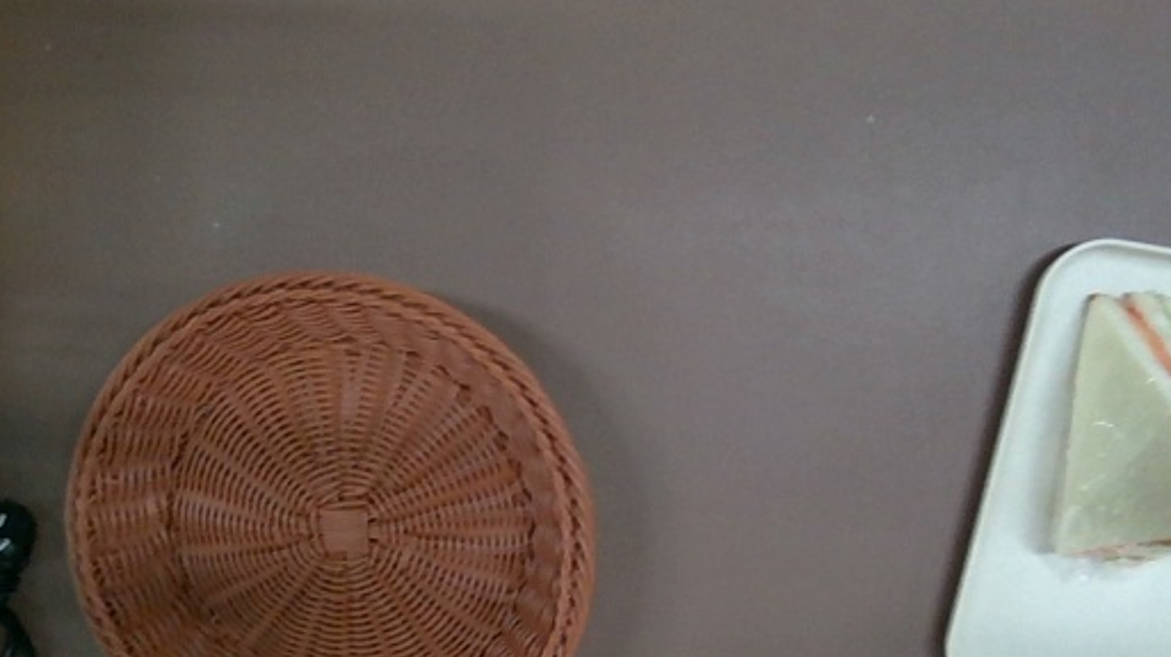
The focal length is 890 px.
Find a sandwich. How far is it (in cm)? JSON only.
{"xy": [1169, 461], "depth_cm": 45.2}
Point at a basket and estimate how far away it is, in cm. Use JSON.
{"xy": [332, 509], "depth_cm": 52.2}
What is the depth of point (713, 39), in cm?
48.0
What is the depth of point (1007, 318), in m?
0.492
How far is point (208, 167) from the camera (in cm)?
50.9
